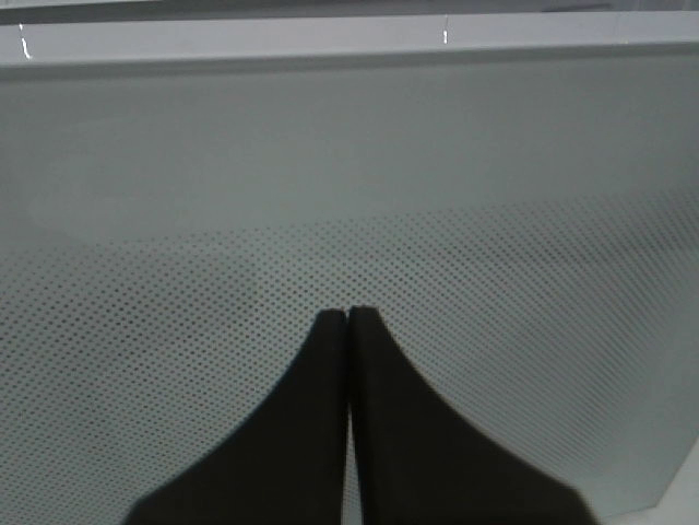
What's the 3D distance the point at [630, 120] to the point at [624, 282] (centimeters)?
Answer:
around 12.1cm
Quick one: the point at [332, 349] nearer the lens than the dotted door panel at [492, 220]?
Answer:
yep
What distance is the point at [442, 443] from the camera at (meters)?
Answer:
around 0.069m
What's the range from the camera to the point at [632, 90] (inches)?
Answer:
around 12.4in
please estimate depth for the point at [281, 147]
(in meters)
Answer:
around 0.293m
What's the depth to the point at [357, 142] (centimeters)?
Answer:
around 30.0cm
